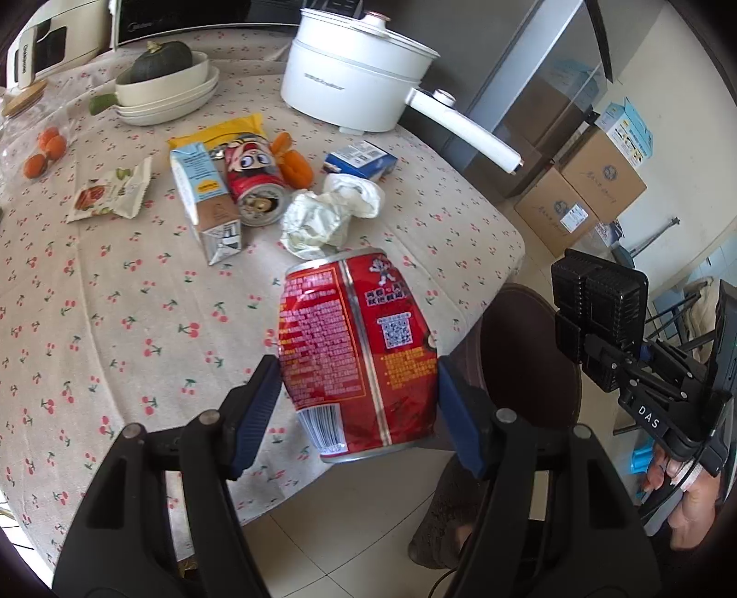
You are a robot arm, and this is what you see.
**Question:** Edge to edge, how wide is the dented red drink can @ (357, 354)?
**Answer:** 6.1 cm

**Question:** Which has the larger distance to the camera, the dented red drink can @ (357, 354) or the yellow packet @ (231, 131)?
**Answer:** the yellow packet

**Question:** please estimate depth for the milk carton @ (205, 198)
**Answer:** 19.2 cm

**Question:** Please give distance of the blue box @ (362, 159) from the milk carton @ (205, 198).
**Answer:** 19.9 cm

